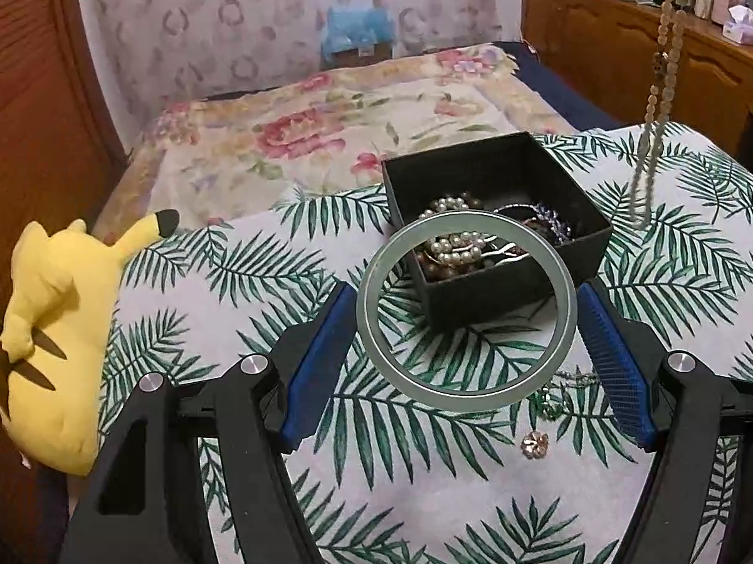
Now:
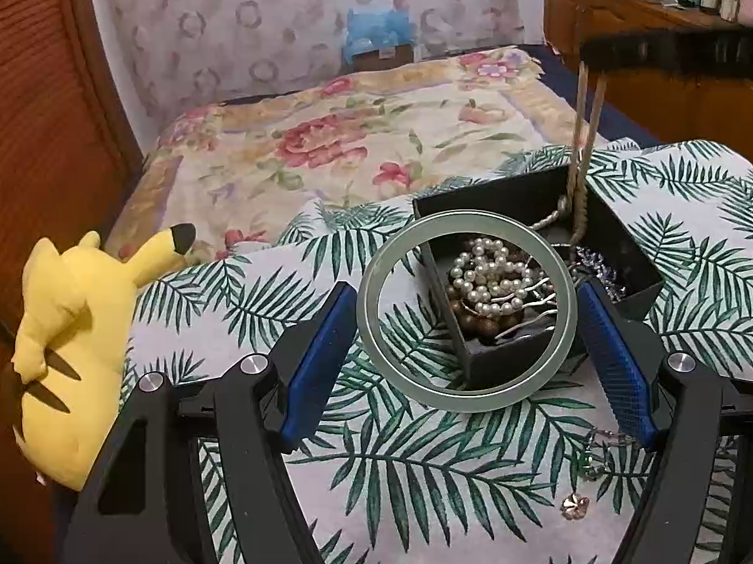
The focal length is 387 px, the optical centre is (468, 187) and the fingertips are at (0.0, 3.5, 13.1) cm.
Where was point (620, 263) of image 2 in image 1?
[572, 217]
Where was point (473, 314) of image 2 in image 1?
[435, 263]
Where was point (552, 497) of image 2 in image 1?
[511, 435]
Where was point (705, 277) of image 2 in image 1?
[661, 237]
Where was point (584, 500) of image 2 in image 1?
[543, 438]
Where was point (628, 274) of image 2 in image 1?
[581, 228]
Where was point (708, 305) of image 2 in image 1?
[663, 262]
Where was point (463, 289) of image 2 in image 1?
[427, 242]
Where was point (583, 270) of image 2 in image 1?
[539, 223]
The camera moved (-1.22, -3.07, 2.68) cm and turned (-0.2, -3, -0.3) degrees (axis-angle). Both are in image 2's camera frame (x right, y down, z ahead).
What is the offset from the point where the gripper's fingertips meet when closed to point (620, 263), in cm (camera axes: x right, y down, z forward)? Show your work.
Same point in image 1: (572, 217)
Lens distortion: too large to triangulate
Depth ≈ 25.0 cm
Right of the camera ≈ 10.5 cm
Down from the camera ≈ 5.3 cm
From the fingertips = (right, down, depth) − fingertips = (10.5, 5.3, 25.0) − (0.0, 3.5, 13.1) = (10.5, 1.8, 11.9) cm
Is that point where the fingertips would close? no
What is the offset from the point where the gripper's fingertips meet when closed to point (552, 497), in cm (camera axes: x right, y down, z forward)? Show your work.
Same point in image 1: (511, 435)
Lens distortion: too large to triangulate
Depth ≈ 15.9 cm
Right of the camera ≈ 4.6 cm
Down from the camera ≈ 17.1 cm
From the fingertips = (right, down, depth) − fingertips = (4.6, 17.1, 15.9) − (0.0, 3.5, 13.1) = (4.6, 13.6, 2.8) cm
Is that point where the fingertips would close? no
